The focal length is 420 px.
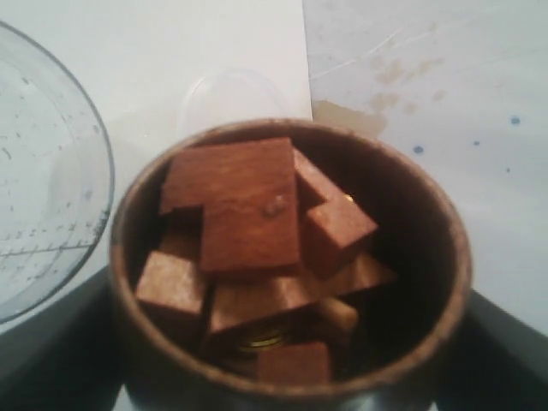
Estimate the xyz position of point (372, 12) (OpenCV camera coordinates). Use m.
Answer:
(0.138, -0.243, 0.590)

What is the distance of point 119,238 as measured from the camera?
0.268 ft

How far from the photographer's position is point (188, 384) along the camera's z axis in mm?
64

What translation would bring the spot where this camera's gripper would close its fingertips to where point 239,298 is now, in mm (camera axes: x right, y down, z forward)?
(-8, -12, -39)

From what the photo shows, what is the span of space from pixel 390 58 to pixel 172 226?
20.96 inches

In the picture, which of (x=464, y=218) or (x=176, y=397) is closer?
(x=176, y=397)

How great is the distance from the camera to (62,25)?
12.34 inches

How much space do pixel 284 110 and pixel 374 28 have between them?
17.6 cm

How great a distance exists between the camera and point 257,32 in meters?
0.535

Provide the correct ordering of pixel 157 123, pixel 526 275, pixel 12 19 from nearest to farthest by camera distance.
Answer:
pixel 12 19
pixel 157 123
pixel 526 275

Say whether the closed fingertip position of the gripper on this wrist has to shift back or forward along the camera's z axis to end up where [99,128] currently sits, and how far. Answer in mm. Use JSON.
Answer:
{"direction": "forward", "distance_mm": 27}

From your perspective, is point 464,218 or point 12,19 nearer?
point 12,19

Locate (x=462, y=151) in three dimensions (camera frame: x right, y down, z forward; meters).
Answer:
(0.218, -0.041, 0.489)

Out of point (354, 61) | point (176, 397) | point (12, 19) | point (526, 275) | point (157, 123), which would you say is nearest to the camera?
point (176, 397)

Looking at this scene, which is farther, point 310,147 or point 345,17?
point 345,17

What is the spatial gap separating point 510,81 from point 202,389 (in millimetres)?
515

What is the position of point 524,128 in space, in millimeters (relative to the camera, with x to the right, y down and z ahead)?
(269, -63, 456)

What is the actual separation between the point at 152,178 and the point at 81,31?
0.943ft

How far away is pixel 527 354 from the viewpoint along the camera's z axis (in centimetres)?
7.3

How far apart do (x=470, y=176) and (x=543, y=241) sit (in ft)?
0.317

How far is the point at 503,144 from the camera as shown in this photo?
0.466 metres

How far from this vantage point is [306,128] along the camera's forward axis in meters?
0.106

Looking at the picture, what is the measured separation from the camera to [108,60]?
34.0cm

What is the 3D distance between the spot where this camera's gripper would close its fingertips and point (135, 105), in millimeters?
277

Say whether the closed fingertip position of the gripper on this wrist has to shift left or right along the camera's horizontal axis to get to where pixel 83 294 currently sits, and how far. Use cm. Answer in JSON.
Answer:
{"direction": "left", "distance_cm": 4.3}

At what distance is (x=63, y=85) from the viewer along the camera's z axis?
0.480 ft

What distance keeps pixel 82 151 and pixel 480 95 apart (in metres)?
0.466
